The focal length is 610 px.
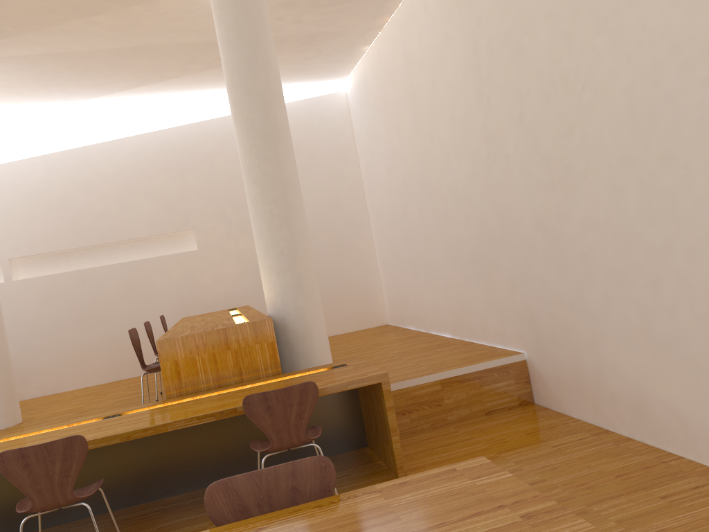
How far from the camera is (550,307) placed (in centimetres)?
405

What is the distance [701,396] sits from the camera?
2.89 m

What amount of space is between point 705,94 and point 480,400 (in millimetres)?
2568

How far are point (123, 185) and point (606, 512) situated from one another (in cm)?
648

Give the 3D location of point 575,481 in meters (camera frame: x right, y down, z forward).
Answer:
(1.09, 1.06, 3.01)

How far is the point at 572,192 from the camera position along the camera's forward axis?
141 inches

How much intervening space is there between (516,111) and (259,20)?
6.77ft

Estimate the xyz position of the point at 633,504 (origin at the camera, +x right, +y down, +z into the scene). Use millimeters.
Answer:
(1212, 1035, 2664)

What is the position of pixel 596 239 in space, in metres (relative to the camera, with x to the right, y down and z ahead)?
(1.36, -0.15, 3.45)

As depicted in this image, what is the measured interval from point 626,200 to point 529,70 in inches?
44.8

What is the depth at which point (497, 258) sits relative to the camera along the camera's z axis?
15.4 feet

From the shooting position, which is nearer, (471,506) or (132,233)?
(471,506)

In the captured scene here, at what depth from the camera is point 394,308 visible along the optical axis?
25.3ft

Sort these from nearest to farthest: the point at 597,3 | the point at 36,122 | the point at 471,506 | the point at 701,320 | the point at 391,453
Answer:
1. the point at 471,506
2. the point at 701,320
3. the point at 597,3
4. the point at 391,453
5. the point at 36,122

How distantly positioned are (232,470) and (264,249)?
5.22 ft

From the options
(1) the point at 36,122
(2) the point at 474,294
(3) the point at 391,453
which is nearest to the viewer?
(3) the point at 391,453

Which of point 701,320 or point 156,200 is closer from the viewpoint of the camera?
point 701,320

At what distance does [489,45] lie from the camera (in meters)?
4.23

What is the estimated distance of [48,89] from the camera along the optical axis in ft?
21.1

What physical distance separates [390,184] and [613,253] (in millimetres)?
3857

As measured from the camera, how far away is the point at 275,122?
15.2 feet

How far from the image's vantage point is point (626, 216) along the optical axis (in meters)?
3.17
